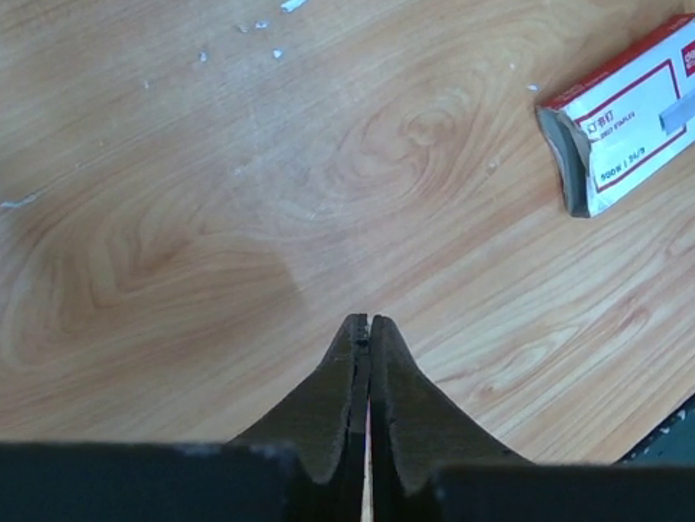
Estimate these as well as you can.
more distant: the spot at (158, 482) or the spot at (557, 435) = the spot at (557, 435)
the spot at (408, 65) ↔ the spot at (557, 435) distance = 15.0 cm
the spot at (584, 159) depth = 19.1 cm
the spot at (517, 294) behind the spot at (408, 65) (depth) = 3.8 cm
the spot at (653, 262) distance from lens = 23.3 cm
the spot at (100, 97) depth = 13.9 cm
